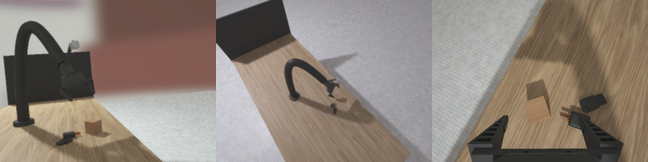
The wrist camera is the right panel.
What's the as-the-crow-flies distance from the plug at (574, 119) to the cube at (537, 109) (centimetres)? Reply in plain English.
The 3D distance between the plug at (574, 119) and the cube at (537, 109) comes to 7.9 cm.

Of the two, the plug at (574, 119) and pixel (593, 31), which is closest to the camera? Reply in plain English.
Comparing the plug at (574, 119) with pixel (593, 31), the nearer to the camera is the plug at (574, 119).

How far from pixel (593, 31) is pixel (457, 5) (centimetres)? Reply in plain English.
Straight-line distance, pixel (457, 5) to pixel (593, 31): 145.7 cm.

